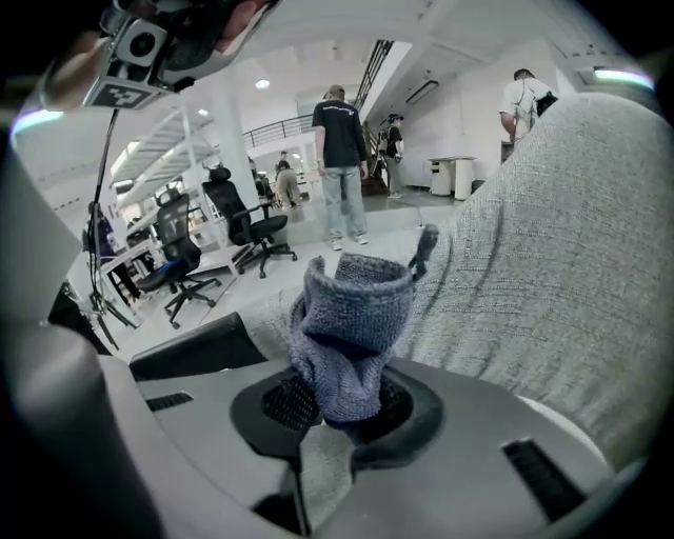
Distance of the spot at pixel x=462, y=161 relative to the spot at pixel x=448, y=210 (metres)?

1.070 metres

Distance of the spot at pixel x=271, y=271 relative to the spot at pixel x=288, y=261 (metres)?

0.227 metres

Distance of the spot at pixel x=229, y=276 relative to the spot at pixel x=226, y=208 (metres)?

0.822 metres

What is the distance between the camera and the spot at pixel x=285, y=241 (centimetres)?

216.2 centimetres

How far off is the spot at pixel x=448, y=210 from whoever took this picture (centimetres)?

206.7 centimetres

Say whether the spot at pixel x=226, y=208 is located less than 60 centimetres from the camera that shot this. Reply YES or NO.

NO

